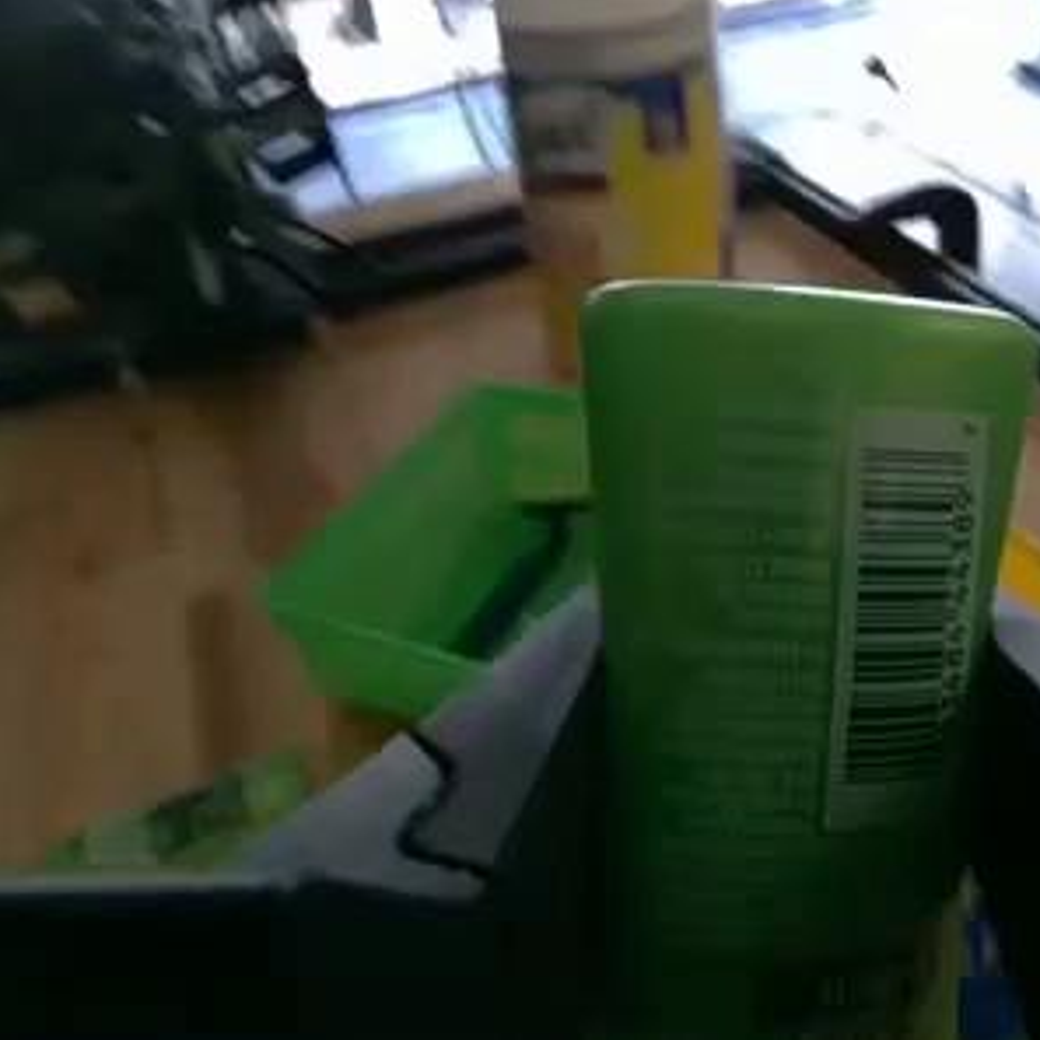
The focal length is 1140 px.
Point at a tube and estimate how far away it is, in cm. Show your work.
Location: (803, 590)
Opposite edges: (607, 670), (978, 670)
Span in the image = 978 - 607 = 371 px
True span ~ 2.8 cm
Depth = focal length * true span / span in the image = 1140 * 2.8 / 371 = 8.6 cm
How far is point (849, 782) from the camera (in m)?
0.085
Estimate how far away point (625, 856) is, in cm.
8.8
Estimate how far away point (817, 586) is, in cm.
8.2
